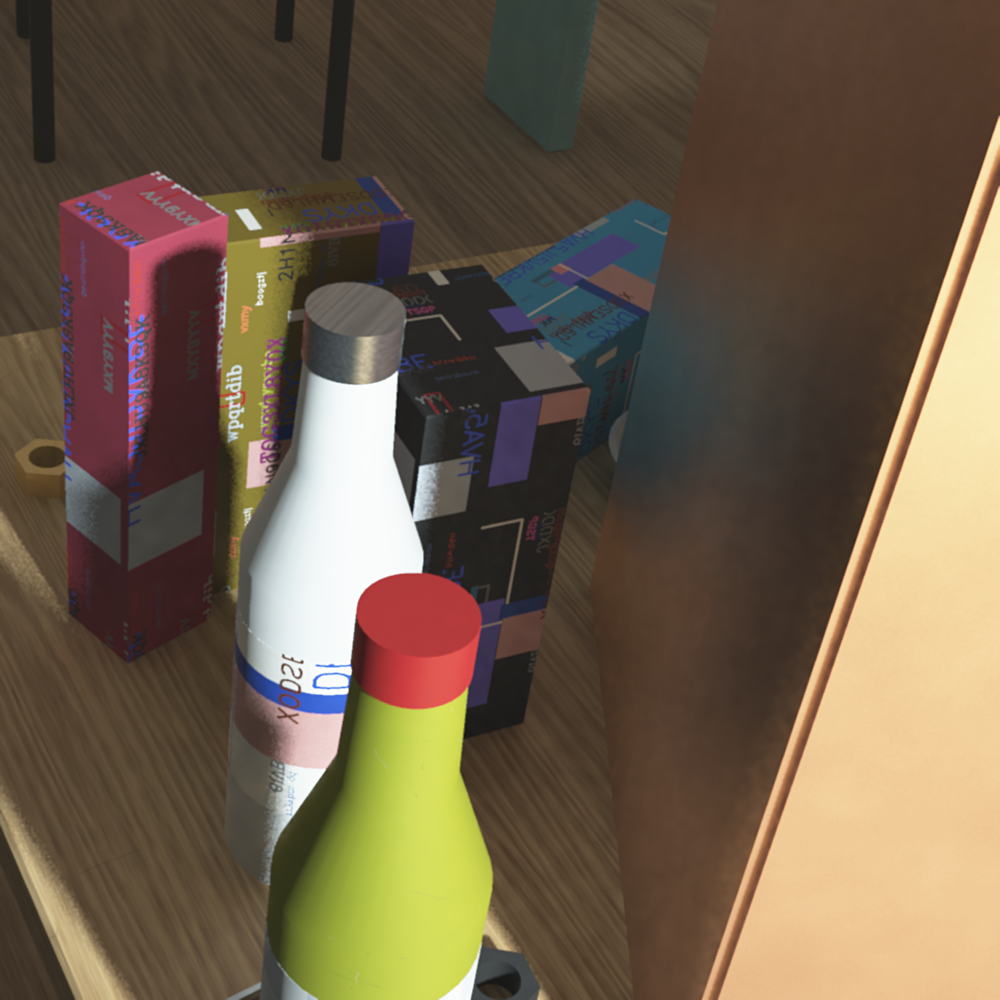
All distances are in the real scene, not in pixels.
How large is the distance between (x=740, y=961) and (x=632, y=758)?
15.9 centimetres

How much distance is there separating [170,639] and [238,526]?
0.055m

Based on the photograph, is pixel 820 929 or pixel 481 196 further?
pixel 481 196

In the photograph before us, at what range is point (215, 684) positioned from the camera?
0.709 metres

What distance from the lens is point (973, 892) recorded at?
48.6 cm

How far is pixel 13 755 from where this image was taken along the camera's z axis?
66.5cm

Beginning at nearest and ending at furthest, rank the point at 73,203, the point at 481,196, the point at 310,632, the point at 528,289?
1. the point at 310,632
2. the point at 73,203
3. the point at 528,289
4. the point at 481,196

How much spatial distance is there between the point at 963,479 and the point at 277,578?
0.235 m

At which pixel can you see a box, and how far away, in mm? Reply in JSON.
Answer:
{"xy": [141, 407], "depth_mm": 637}

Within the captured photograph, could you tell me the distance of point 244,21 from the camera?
8.828ft

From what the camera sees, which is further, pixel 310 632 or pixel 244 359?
pixel 244 359

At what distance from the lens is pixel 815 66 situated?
48.3 centimetres

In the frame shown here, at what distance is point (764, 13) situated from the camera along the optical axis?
1.800 feet

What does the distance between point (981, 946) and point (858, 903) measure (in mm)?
43

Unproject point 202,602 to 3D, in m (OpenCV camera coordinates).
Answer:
(-0.124, 0.043, 0.728)

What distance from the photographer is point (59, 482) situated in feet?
2.567

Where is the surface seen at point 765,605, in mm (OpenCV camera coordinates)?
(74, 29, 485)

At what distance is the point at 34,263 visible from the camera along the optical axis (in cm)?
206.7
